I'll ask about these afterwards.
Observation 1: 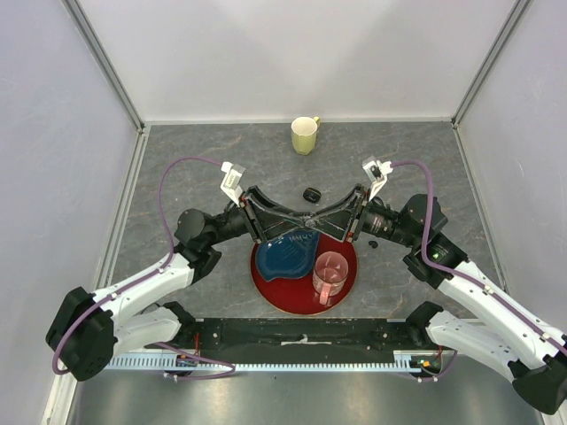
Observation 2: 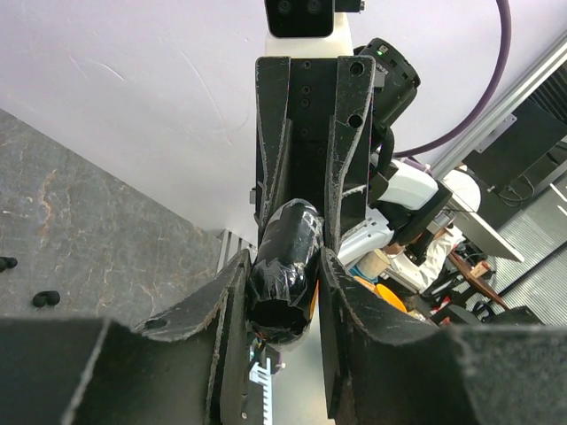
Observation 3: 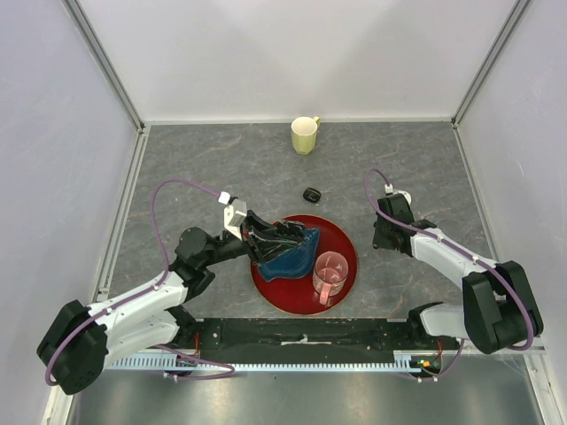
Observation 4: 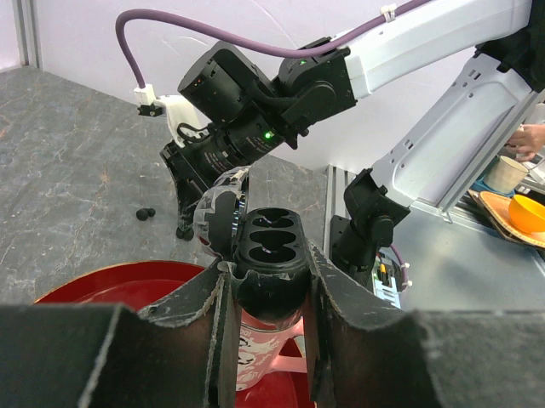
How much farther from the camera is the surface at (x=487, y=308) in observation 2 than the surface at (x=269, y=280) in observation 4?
3378 mm

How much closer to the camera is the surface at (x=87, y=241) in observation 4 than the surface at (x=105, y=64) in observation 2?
223 mm

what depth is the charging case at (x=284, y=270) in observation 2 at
approx. 121 mm

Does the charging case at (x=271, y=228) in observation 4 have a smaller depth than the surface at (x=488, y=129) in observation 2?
yep

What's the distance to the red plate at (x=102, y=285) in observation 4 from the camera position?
approx. 365 mm

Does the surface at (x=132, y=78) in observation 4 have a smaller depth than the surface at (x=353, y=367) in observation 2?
nope

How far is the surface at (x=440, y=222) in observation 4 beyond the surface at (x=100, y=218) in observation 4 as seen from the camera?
approx. 307 mm

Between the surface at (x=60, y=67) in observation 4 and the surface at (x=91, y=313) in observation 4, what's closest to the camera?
the surface at (x=91, y=313) in observation 4

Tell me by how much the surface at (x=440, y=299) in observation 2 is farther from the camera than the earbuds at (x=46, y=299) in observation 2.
approx. 3205 mm

